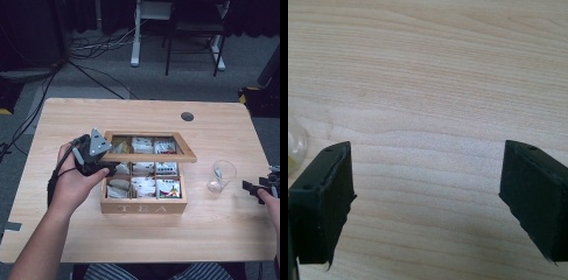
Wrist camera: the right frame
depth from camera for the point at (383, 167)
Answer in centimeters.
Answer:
Approximately 14.3 cm.
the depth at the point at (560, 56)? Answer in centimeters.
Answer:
Approximately 17.5 cm.
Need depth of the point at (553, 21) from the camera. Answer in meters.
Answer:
Approximately 0.191 m.
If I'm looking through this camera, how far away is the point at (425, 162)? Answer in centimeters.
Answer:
Approximately 14.4 cm.
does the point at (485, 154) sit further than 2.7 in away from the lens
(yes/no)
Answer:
Yes.
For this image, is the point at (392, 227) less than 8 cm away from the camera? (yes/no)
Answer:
No.
